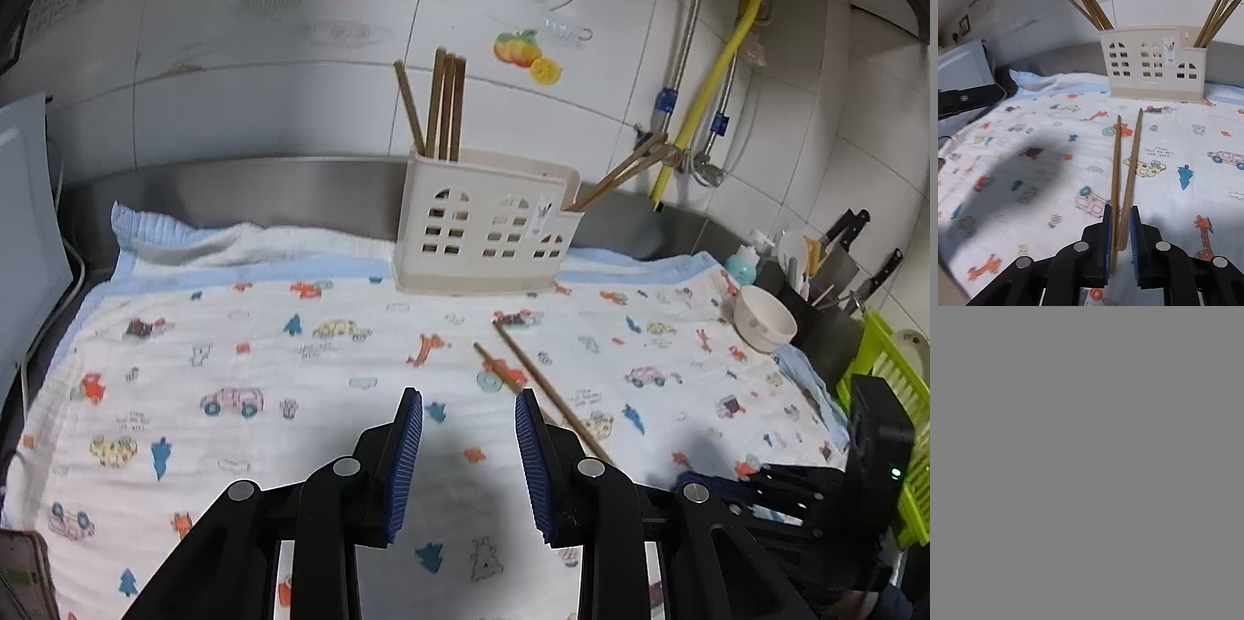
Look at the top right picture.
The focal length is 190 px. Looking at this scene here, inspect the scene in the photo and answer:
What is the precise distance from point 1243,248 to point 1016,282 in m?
0.17

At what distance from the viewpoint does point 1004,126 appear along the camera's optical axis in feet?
1.30

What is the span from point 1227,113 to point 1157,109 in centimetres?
12.7

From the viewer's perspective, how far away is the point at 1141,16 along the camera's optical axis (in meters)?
0.34

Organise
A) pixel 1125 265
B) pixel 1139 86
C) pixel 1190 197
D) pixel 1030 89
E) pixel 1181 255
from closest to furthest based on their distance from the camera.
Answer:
pixel 1181 255 → pixel 1125 265 → pixel 1190 197 → pixel 1139 86 → pixel 1030 89

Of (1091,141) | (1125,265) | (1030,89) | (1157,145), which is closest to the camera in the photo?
(1125,265)

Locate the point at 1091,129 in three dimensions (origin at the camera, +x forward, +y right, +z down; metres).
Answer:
(0.292, 0.000, -0.036)

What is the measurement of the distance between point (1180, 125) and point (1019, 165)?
24.6cm

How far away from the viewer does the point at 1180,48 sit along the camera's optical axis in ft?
0.82

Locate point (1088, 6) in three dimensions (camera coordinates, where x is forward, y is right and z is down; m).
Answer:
(0.246, -0.015, -0.247)

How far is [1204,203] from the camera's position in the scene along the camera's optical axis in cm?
14.9

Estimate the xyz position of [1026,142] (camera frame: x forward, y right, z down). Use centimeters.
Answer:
(31.2, -11.2, -2.0)

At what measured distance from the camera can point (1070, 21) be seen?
411 mm

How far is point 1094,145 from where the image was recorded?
0.26 m

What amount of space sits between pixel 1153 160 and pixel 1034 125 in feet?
0.80

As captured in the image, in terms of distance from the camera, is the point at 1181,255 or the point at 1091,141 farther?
the point at 1091,141

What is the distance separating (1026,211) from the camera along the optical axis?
7.67 inches

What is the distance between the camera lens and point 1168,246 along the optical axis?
0.07 metres

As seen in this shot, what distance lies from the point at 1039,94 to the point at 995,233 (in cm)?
42.2

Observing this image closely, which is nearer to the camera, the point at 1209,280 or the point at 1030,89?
the point at 1209,280

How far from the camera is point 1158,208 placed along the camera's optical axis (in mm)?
161

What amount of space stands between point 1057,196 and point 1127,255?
101 mm

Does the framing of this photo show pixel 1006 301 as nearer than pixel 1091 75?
Yes
